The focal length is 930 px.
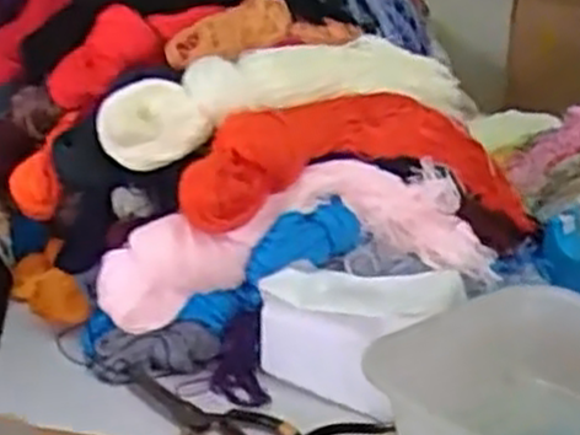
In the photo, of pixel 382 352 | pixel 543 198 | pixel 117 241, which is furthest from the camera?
pixel 543 198

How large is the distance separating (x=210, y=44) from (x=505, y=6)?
6.860ft

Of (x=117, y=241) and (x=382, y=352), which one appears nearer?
(x=382, y=352)

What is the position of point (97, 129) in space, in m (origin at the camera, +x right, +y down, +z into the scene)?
(-0.167, -0.078, 0.840)

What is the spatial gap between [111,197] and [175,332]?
0.138 m

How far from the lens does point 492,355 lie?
65.4 cm

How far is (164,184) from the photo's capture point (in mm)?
849

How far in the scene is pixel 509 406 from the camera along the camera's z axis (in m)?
0.647

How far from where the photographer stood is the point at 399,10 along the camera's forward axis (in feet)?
4.885

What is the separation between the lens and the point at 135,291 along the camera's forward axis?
0.844 metres

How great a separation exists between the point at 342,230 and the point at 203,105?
17.3cm

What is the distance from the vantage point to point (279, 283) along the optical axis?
82.5 cm

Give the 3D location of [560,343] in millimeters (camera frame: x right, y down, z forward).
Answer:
(191, 89, 647)

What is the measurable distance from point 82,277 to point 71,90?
186 millimetres

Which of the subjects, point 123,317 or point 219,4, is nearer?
point 123,317

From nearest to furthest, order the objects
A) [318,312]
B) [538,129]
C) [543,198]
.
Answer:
[318,312]
[543,198]
[538,129]

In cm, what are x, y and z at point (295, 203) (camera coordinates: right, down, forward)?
(0.6, -1.3, 83.8)

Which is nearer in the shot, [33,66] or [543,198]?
[33,66]

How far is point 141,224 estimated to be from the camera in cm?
86.0

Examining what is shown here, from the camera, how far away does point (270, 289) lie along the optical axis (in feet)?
2.721

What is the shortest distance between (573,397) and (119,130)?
17.49 inches

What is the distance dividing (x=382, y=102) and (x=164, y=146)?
21.6 centimetres

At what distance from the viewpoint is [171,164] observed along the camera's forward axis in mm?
850
